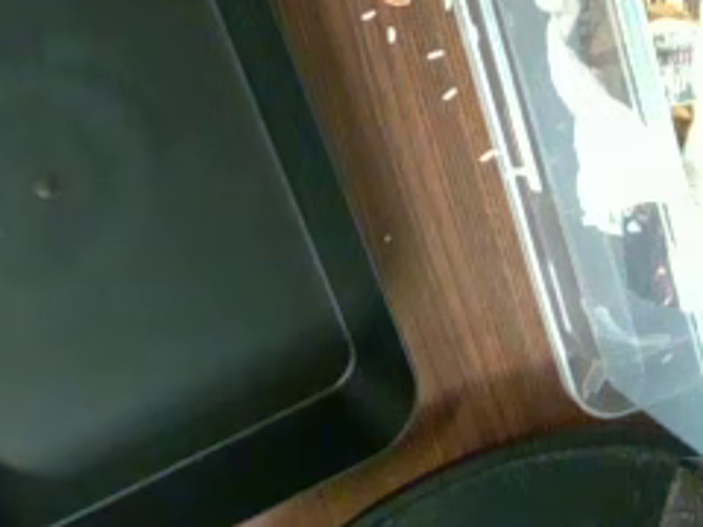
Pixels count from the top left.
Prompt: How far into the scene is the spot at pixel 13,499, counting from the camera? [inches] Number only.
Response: 14

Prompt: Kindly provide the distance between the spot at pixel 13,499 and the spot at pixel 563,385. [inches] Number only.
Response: 9

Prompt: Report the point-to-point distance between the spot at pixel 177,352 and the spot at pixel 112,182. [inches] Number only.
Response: 3

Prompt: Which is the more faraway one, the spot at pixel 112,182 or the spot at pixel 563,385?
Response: spot at pixel 563,385

